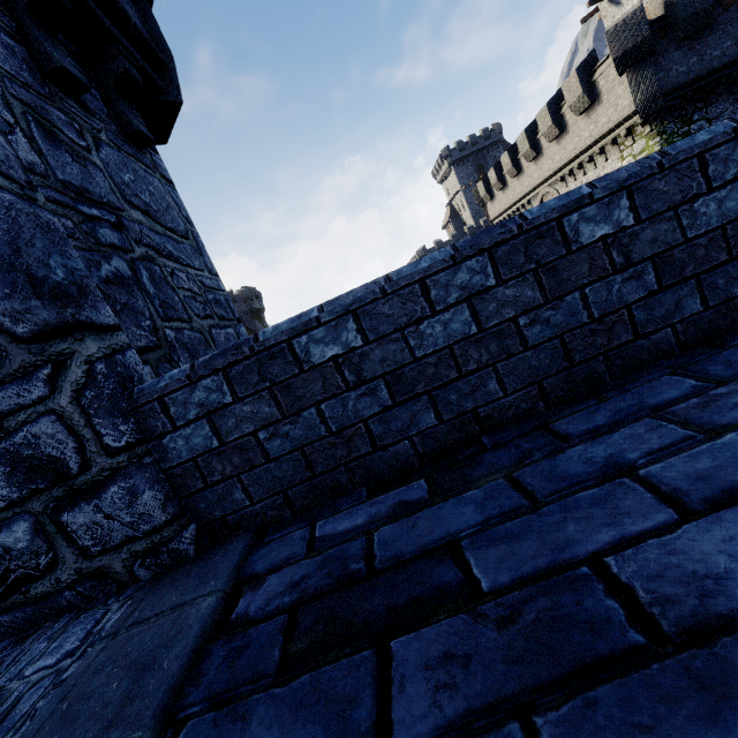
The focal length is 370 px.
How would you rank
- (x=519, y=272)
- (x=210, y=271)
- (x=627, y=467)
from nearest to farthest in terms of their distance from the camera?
(x=627, y=467), (x=519, y=272), (x=210, y=271)

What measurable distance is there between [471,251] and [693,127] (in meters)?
22.5

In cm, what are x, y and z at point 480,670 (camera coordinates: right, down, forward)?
(26, 71, 87)

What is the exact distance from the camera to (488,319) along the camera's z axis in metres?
1.94

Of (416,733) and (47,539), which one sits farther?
(47,539)

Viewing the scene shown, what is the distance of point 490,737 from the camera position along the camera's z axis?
0.72m

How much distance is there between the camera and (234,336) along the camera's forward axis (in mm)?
4512

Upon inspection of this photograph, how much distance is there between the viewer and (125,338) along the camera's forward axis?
2217 millimetres

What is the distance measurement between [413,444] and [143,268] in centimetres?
275

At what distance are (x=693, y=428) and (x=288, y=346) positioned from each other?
68.7 inches

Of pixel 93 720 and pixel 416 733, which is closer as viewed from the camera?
pixel 416 733

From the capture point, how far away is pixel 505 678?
83 centimetres

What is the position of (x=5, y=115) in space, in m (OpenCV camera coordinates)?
(-2.29, -1.59, 2.32)

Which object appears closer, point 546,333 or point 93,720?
point 93,720

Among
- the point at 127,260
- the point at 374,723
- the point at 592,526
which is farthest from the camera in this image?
the point at 127,260

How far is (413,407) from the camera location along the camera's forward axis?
200 cm

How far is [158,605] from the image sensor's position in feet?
5.52

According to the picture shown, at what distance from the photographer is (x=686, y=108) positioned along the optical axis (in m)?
16.2

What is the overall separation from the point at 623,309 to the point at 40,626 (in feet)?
11.8

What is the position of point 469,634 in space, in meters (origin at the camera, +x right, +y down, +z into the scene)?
(0.27, 0.70, 0.97)

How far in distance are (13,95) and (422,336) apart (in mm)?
3196

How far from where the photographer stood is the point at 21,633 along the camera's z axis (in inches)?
81.4

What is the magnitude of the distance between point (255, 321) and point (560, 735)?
60.4 meters
